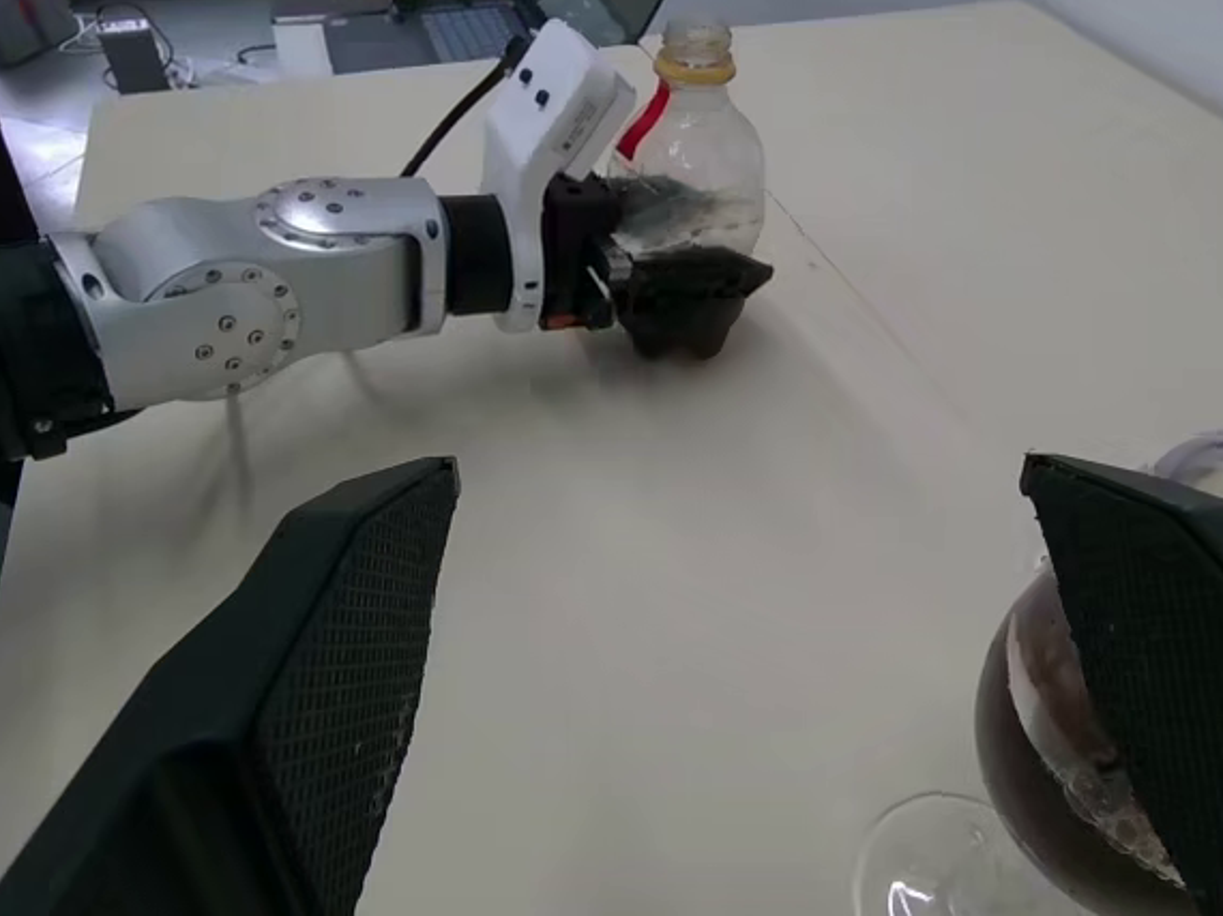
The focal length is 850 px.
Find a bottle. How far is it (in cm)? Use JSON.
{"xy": [694, 149], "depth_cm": 35.6}
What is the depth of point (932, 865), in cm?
25.1
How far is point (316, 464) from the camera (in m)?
0.348
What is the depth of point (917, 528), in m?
0.343
